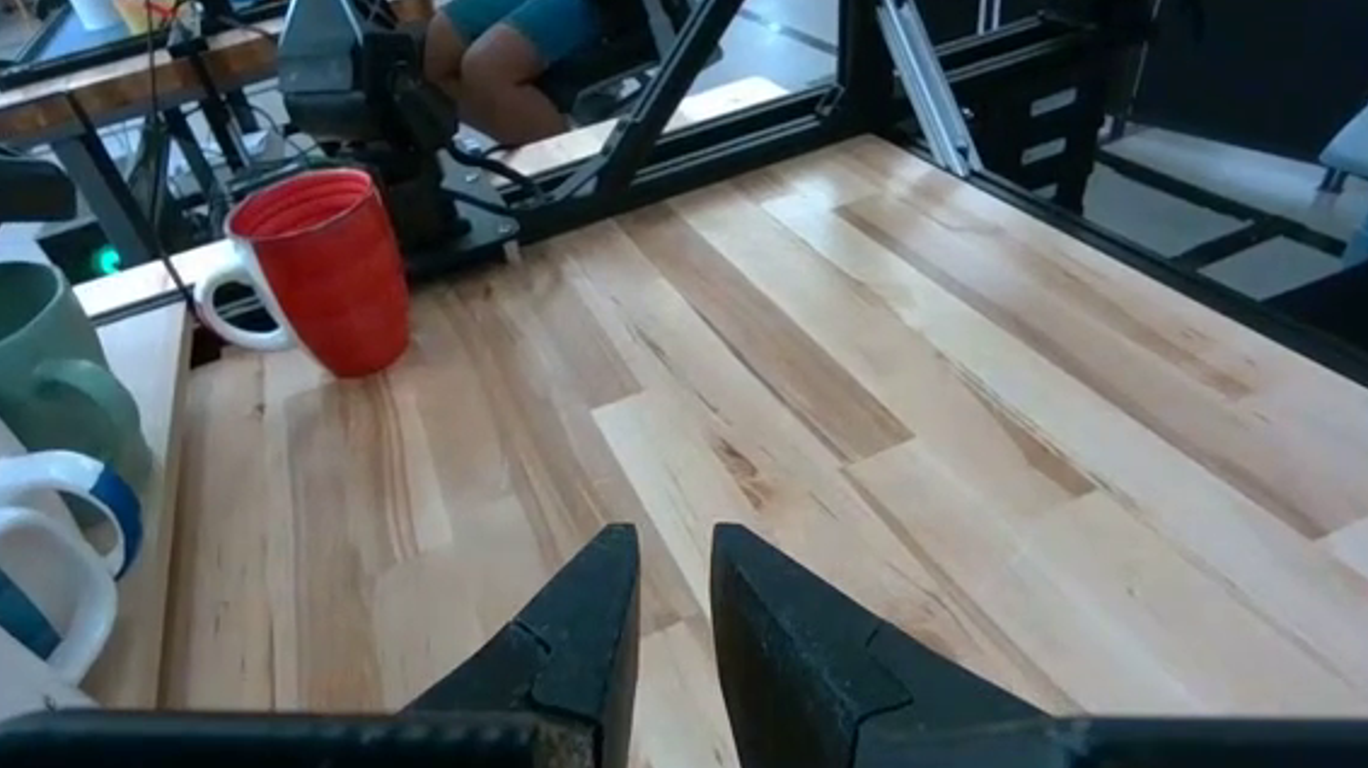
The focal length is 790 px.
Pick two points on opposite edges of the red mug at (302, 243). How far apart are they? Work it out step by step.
True size ≈ 10.3 cm
Edge pixels: (302, 175), (302, 346)
Size in pixels = 346 - 175 = 171 px
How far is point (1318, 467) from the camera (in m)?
0.321
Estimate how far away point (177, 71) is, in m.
1.290
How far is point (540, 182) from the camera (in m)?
0.609
